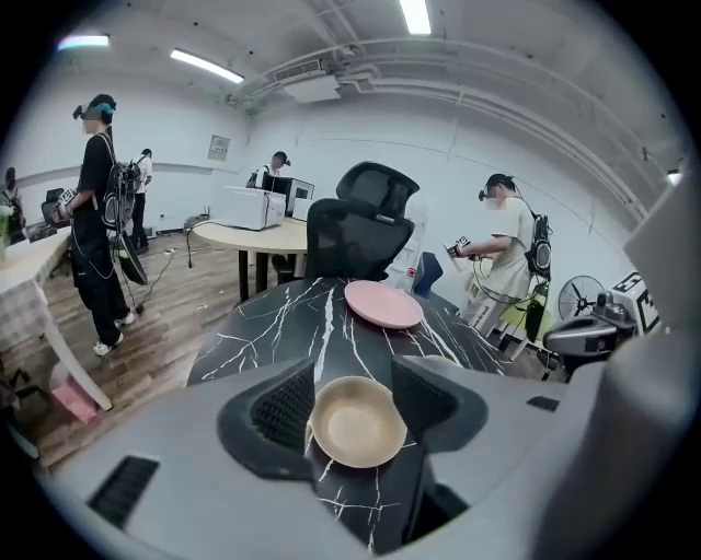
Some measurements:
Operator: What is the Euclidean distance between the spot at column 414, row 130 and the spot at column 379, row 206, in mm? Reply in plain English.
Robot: A string stretched from the spot at column 414, row 130 to the spot at column 379, row 206 would measure 2269 millimetres.
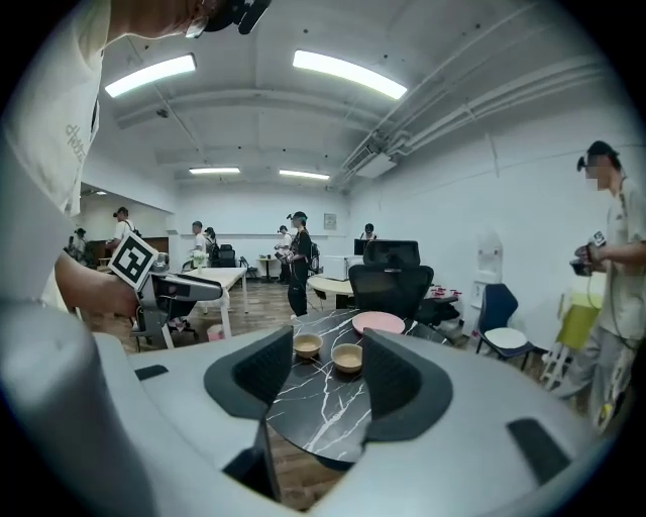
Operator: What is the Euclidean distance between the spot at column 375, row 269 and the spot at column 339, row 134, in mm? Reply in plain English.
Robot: A string stretched from the spot at column 375, row 269 to the spot at column 339, row 134 would measure 3177 millimetres.
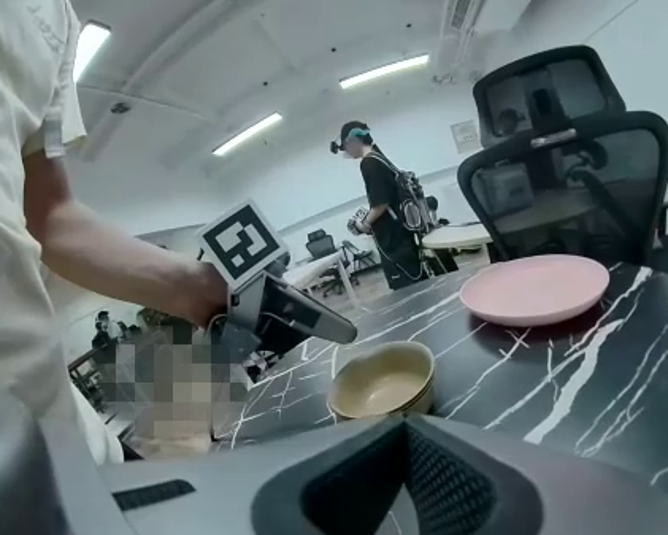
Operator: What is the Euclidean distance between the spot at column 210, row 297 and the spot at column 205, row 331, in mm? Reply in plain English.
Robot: A string stretched from the spot at column 210, row 297 to the spot at column 205, row 331 would measure 40 millimetres.
